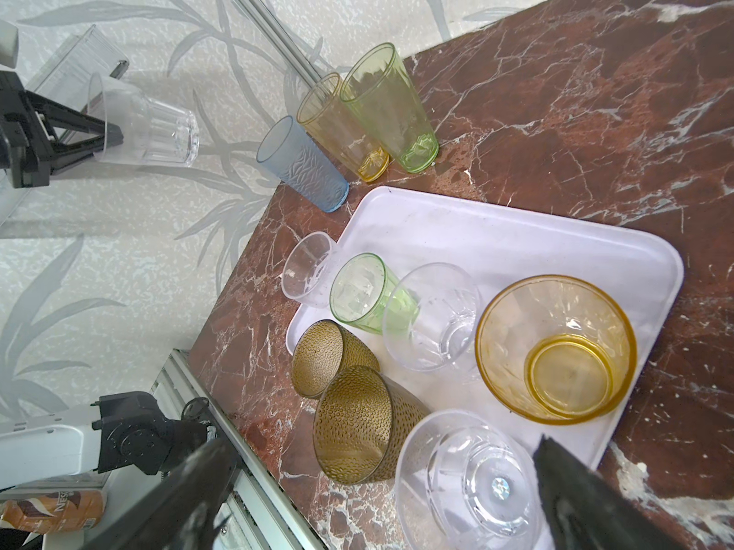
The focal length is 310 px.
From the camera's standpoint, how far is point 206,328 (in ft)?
2.225

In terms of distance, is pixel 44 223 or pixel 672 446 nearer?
pixel 672 446

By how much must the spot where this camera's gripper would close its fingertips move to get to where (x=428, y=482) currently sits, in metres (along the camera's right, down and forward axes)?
(0.041, 0.088, 0.126)

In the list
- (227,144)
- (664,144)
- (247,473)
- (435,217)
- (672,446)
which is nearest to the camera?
(672,446)

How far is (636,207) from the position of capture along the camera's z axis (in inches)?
10.28

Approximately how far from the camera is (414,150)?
0.428 metres

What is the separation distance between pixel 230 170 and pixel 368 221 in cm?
46.0

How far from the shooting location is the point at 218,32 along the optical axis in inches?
27.60

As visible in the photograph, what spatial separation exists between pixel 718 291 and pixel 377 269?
26.2cm

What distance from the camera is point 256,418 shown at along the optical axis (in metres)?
0.458

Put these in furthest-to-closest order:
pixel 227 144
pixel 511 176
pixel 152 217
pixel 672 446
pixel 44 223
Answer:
pixel 227 144 → pixel 152 217 → pixel 44 223 → pixel 511 176 → pixel 672 446

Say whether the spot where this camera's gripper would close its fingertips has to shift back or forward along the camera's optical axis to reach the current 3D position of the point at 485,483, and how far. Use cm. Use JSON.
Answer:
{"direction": "forward", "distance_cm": 14.6}

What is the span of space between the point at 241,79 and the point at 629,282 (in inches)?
32.99

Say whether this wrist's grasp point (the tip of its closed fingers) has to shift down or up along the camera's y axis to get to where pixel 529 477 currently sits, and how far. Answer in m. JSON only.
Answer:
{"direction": "down", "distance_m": 0.087}

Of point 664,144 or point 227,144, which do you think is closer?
point 664,144

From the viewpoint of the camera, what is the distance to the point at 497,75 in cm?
43.9

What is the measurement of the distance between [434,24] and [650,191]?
51.1 cm

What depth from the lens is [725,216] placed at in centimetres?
22.2

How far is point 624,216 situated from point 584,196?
0.039 meters

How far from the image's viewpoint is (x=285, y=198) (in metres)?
0.703

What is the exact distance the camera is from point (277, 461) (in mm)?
397

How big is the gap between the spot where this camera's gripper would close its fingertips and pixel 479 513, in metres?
0.202

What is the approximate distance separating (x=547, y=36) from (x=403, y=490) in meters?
0.526

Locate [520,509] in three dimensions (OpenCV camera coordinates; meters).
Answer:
(0.113, 0.160, 0.221)

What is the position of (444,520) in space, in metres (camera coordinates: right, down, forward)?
(0.055, 0.162, 0.217)

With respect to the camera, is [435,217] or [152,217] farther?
[152,217]

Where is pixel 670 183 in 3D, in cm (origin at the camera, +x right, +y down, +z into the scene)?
(25.7, -7.3, 25.3)
